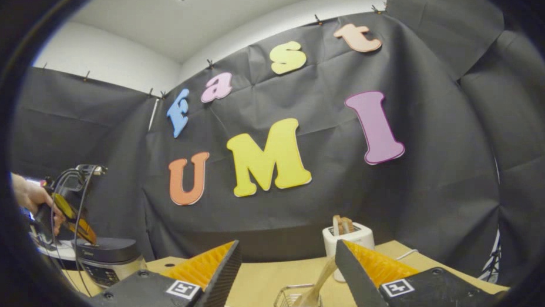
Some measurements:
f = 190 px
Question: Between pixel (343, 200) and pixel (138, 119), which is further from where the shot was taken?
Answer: Pixel (138, 119).

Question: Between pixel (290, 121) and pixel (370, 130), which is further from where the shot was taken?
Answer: Pixel (290, 121).

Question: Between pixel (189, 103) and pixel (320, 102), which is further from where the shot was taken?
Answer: Pixel (189, 103).

